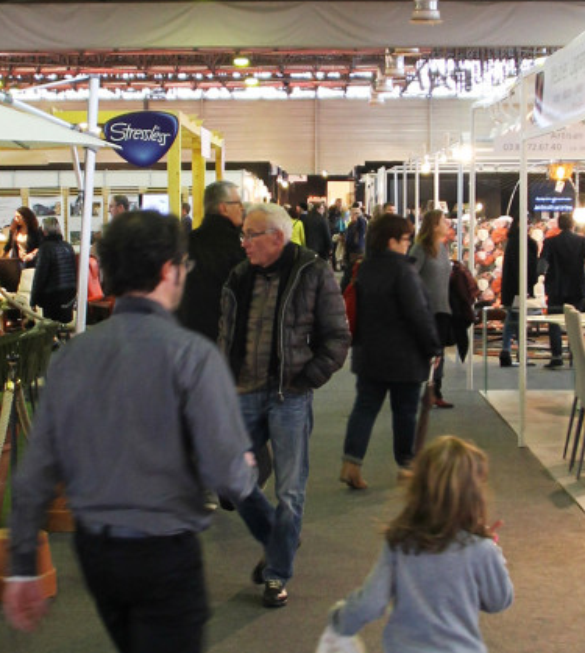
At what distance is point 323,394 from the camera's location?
569 inches

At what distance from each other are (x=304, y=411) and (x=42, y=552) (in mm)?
2825

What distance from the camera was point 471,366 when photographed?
648 inches

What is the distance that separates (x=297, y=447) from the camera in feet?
20.1

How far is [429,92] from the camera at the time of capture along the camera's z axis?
3822 centimetres

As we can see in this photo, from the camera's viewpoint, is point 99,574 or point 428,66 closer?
point 99,574

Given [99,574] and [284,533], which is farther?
[284,533]

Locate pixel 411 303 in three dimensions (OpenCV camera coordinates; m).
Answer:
(0.64, -0.12, 8.13)

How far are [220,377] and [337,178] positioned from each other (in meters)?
34.9

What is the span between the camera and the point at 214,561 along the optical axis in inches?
274

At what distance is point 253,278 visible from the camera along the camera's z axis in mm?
6207

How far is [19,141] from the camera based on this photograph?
29.4ft

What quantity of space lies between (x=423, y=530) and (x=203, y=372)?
64 centimetres

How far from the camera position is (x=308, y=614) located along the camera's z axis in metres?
5.99

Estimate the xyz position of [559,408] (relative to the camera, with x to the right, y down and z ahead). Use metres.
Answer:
(2.23, 0.69, 12.62)

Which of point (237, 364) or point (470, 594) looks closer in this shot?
point (470, 594)

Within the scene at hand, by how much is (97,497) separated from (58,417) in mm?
189

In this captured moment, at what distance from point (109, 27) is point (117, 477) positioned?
19555mm

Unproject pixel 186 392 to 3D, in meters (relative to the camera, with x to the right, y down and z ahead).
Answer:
(-0.22, 0.14, 3.06)

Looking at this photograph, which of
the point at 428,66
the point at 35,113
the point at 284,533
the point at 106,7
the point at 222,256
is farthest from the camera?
the point at 428,66

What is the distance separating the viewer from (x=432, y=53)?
3145 cm

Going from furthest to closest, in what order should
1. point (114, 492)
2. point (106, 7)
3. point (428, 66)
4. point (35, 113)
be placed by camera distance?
point (428, 66), point (106, 7), point (35, 113), point (114, 492)

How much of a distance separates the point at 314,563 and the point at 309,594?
22.7 inches
